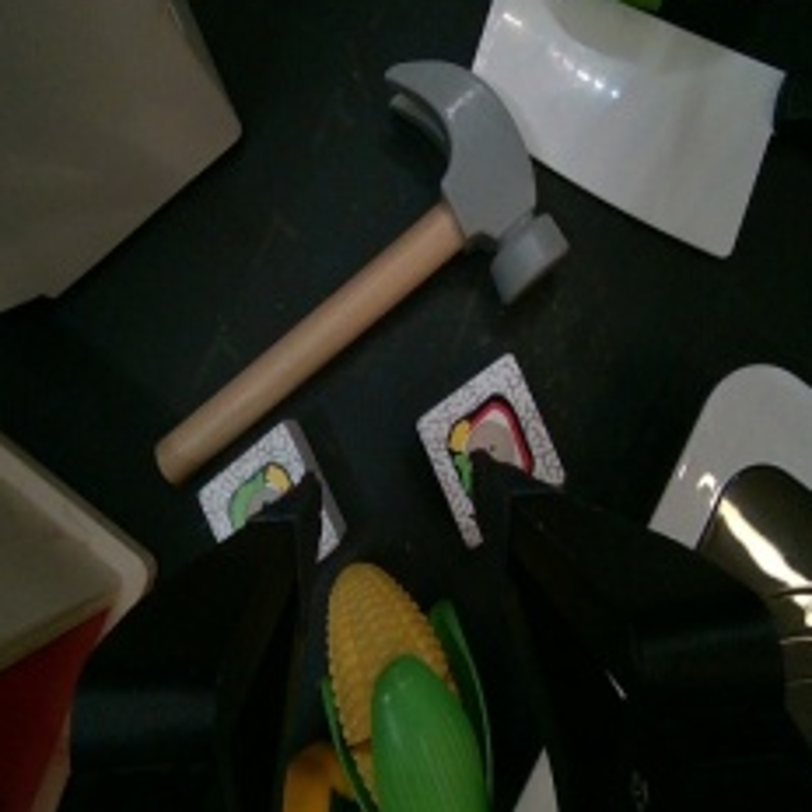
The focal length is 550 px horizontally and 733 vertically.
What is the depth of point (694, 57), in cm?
19.4
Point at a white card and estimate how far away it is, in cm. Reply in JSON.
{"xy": [621, 92], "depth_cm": 19.8}
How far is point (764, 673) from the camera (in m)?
0.072
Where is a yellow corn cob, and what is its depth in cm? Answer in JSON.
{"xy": [376, 645], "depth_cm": 17.6}
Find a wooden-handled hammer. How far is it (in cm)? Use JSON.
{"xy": [428, 250], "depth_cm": 19.5}
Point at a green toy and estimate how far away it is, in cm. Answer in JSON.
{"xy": [428, 764], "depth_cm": 16.4}
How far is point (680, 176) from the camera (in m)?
0.196
